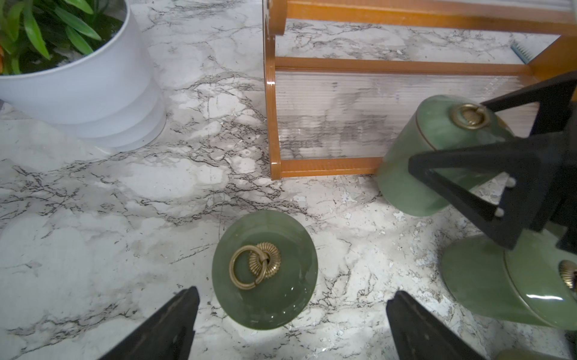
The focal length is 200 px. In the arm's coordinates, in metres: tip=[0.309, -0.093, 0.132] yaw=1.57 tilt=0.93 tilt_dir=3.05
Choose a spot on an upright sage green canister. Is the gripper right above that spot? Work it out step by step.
Upright sage green canister: pixel (265, 269)
Going straight down, the gripper lands at: (284, 295)
Gap right in the picture: about -0.013 m
Gap up in the picture: about 0.014 m
Picture right, in the arm's axes = (cos(yaw), sin(yaw)) = (cos(1.57), sin(1.57)) = (0.001, 1.000)
Picture up, in the arm's axes = (-sin(yaw), cos(yaw)) = (-1.000, 0.001)
Move = gap right * picture right + gap up * picture up = -0.013 * (0.001, 1.000) + 0.014 * (-1.000, 0.001) = (-0.014, -0.013) m
Target = tip + move = (0.309, -0.093) + (-0.014, -0.013) = (0.295, -0.106) m
Distance to move = sqrt((-0.014)^2 + (-0.013)^2) = 0.019 m
Lined up (within 0.02 m)? 0.019 < 0.02, so yes
